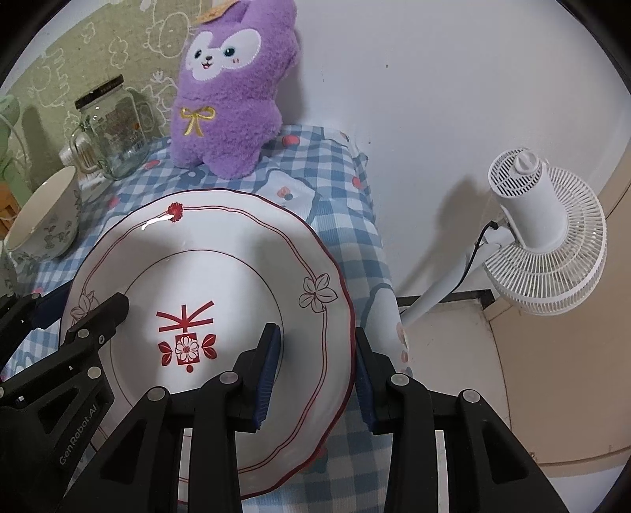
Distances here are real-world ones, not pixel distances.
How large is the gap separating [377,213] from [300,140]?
0.850ft

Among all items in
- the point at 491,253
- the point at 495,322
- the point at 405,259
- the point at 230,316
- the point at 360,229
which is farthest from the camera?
the point at 495,322

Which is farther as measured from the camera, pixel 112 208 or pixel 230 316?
pixel 112 208

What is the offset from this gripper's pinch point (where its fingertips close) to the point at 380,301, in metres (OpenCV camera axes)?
(0.046, -0.016, 0.035)

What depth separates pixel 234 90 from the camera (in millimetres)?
167

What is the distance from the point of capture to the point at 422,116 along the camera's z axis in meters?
0.297

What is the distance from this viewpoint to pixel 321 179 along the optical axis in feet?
0.771

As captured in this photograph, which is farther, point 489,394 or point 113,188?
point 489,394

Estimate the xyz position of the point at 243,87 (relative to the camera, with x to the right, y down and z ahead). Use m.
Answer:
(-0.064, -0.168, 0.168)

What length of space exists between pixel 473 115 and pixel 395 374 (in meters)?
0.435

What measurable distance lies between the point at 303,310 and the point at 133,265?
11.5cm

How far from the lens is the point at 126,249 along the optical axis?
12.5 centimetres

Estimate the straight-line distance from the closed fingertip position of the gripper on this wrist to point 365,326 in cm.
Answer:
4.2

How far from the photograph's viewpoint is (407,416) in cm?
5.7

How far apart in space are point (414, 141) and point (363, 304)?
32.7 cm

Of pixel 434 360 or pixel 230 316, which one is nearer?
pixel 230 316

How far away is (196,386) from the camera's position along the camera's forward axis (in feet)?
0.370

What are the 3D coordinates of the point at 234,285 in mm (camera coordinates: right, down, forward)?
(-47, 9, 139)

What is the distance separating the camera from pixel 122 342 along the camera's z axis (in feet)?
0.369

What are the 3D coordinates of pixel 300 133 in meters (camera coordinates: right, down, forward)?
(-0.018, -0.186, 0.289)

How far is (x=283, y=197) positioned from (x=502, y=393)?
122.9 cm

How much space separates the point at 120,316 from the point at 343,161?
264mm

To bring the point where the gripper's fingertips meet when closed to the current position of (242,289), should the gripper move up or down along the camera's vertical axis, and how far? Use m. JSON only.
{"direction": "up", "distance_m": 0.026}

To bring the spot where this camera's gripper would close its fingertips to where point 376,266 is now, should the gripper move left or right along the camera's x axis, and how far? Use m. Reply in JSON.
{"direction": "right", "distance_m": 0.046}

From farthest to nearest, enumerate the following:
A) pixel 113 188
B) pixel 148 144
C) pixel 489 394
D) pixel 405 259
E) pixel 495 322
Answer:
pixel 495 322 > pixel 489 394 > pixel 405 259 > pixel 148 144 > pixel 113 188

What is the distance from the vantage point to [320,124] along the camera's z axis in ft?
1.016

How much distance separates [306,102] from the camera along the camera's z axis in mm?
280
